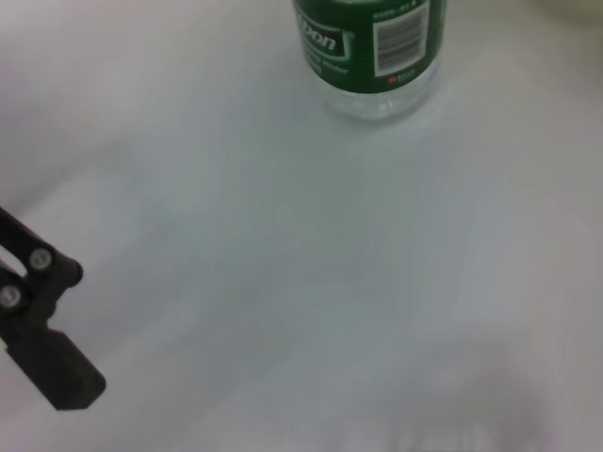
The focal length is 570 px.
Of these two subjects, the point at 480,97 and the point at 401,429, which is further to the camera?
the point at 480,97

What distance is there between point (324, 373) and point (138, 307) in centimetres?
8.5

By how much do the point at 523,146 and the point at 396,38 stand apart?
8.2 centimetres

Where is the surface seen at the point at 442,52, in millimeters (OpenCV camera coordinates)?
(63, -82, 268)

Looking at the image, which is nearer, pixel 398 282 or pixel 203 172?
pixel 398 282

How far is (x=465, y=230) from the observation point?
0.781 ft

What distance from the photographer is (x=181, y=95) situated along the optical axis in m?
0.280

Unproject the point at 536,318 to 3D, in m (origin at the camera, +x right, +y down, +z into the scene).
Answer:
(0.088, 0.035, 0.222)

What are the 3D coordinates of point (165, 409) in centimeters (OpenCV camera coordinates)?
(-5.7, 7.3, 22.9)

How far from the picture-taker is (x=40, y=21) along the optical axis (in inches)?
12.20

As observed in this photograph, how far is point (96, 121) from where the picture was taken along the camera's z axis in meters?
0.282

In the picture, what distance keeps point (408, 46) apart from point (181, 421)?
0.168m

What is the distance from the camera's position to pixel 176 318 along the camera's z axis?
0.241m

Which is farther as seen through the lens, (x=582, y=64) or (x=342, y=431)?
(x=582, y=64)

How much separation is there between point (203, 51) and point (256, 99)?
0.041m

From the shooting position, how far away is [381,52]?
0.683 feet

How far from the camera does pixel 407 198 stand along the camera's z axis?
9.69 inches

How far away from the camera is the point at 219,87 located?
10.99 inches

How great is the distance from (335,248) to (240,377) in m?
0.066

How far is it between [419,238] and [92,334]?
0.144 m

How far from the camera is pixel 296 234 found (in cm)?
24.7
